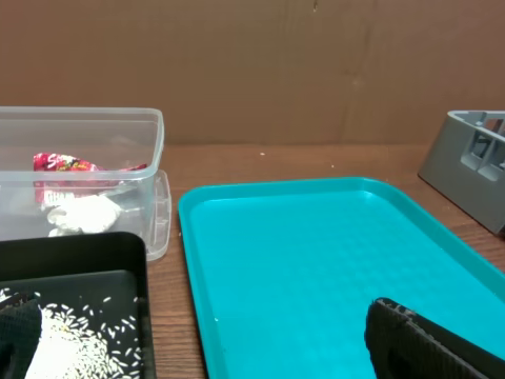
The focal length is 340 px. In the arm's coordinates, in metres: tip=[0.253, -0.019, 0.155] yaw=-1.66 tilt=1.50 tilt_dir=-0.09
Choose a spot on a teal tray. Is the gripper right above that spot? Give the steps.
Teal tray: at (305, 246)
Spot straight below the gripper: below the picture
Error right in the picture ≈ 0.118 m
Error up in the picture ≈ 0.230 m
Picture right, in the arm's axes = (cos(yaw), sin(yaw)) = (cos(-1.66), sin(-1.66)) = (-0.089, -0.996)
Picture up, in the arm's axes = (-sin(yaw), cos(yaw)) = (0.996, -0.089)
Move = error right · picture right + error up · picture up = 0.118 · (-0.089, -0.996) + 0.230 · (0.996, -0.089) = (0.219, -0.138) m
Target = tip + move = (0.253, -0.019) + (0.219, -0.138) = (0.472, -0.157) m
Distance to move = √(0.219² + (-0.138)²) = 0.259 m
Lined up (within 0.02 m)? 0.259 ≥ 0.02, so no
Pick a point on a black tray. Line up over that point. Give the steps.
Black tray: at (81, 268)
Spot straight below the gripper: below the picture
Error right in the picture ≈ -0.110 m
Error up in the picture ≈ 0.178 m
Picture right, in the arm's axes = (cos(yaw), sin(yaw)) = (cos(-1.66), sin(-1.66)) = (-0.089, -0.996)
Picture up, in the arm's axes = (-sin(yaw), cos(yaw)) = (0.996, -0.089)
Move = error right · picture right + error up · picture up = -0.110 · (-0.089, -0.996) + 0.178 · (0.996, -0.089) = (0.187, 0.094) m
Target = tip + move = (0.253, -0.019) + (0.187, 0.094) = (0.440, 0.075) m
Distance to move = √(0.187² + 0.094²) = 0.209 m
Lined up before moving (within 0.02 m)? 0.209 ≥ 0.02, so no
